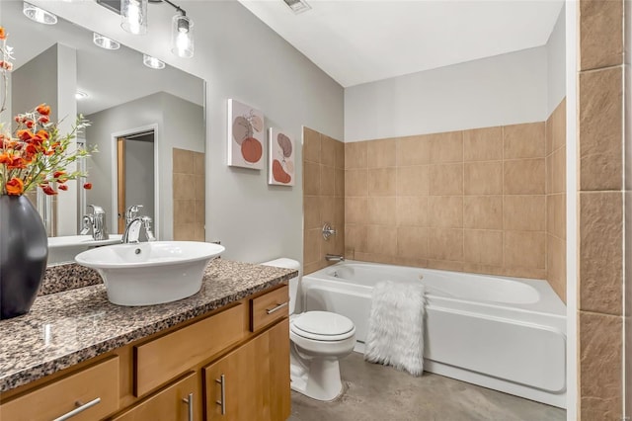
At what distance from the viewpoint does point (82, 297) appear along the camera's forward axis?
103 centimetres

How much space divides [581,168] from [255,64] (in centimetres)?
207

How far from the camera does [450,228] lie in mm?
2908

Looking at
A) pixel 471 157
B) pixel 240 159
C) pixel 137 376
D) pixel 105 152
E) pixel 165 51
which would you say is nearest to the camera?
pixel 137 376

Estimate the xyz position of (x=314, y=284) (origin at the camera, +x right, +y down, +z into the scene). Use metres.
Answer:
(-0.01, 0.64, 2.60)

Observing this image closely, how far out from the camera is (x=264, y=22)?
2.24 m

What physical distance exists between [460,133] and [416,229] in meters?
1.02

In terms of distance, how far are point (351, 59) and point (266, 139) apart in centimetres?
125

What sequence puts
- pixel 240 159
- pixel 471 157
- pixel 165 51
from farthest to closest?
pixel 471 157
pixel 240 159
pixel 165 51

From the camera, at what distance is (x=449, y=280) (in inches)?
111

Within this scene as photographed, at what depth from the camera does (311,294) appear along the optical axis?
2.60m

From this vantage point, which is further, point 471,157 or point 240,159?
point 471,157

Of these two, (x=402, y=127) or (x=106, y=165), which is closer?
(x=106, y=165)

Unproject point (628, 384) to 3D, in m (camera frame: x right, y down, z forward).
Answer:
(0.62, 0.34, 0.59)

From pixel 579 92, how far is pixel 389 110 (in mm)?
2716

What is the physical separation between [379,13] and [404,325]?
2217 mm

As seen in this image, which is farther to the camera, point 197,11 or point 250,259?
point 250,259

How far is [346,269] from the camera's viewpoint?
10.2ft

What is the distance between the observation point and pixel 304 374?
6.79 ft

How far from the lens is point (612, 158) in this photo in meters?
0.60

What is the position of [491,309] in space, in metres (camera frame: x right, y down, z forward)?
(1.15, 0.65, 1.97)

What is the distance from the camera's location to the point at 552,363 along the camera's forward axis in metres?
1.75

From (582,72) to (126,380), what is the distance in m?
1.27
